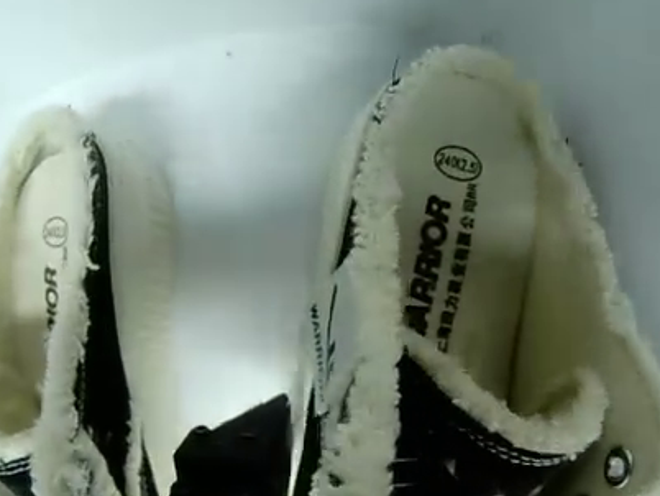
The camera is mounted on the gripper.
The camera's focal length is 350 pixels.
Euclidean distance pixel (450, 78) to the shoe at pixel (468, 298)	7.7 cm
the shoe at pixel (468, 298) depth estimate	11.3 cm
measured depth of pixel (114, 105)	13.1 cm
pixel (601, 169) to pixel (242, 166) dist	19.3 cm
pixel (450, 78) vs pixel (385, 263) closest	pixel (385, 263)
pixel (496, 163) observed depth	10.9 cm
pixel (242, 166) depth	13.3 cm
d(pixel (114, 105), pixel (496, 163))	16.4 cm
